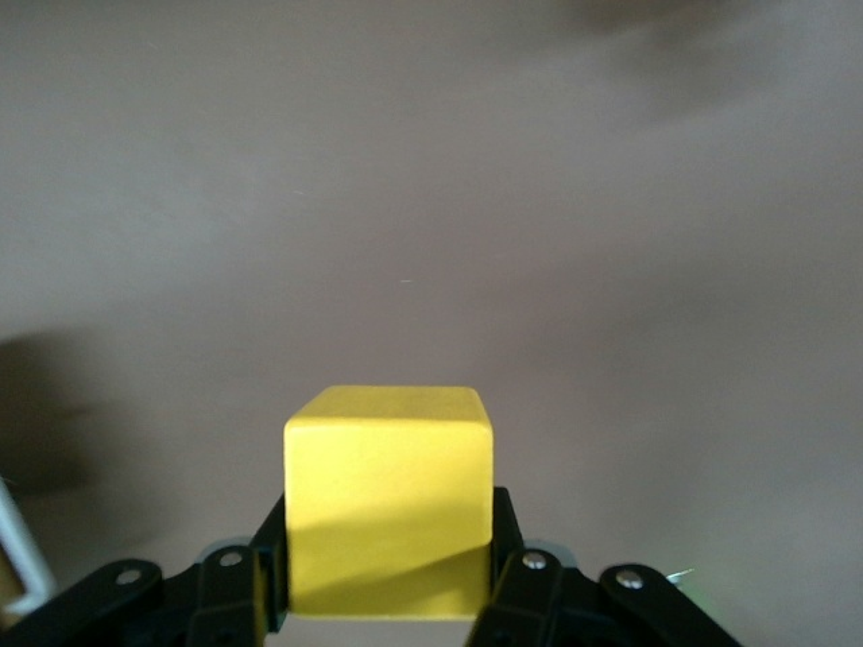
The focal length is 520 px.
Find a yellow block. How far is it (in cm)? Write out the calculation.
Location: (387, 464)
Endpoints: (286, 502), (491, 502)
Span in the image = 491 - 286 = 205 px
True span ≈ 4.9 cm
Depth = focal length × true span / span in the image = 520 × 4.9 / 205 = 12.4 cm
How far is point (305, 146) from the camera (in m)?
0.532
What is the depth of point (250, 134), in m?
0.525
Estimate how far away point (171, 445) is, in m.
0.583
